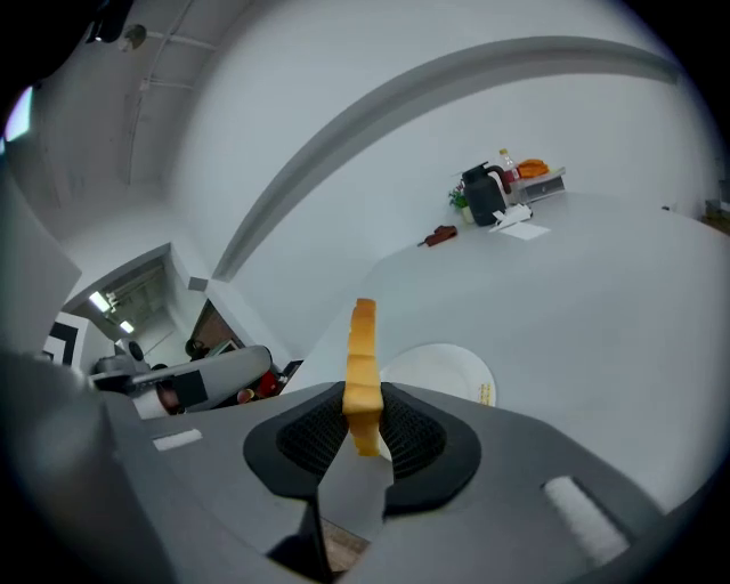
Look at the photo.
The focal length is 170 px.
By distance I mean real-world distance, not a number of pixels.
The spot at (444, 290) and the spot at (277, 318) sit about one hundred sixty-two centimetres from each other.
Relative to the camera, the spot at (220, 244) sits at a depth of one hundred thirteen centimetres.
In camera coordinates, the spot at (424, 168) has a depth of sixty-six centimetres.
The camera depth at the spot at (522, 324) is seventeen centimetres.
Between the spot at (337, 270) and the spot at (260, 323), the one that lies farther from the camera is the spot at (260, 323).
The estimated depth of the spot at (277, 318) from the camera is one hundred fifty-eight centimetres.
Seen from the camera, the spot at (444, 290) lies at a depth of thirty-five centimetres.
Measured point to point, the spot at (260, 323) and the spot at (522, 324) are two hundred seven centimetres apart.
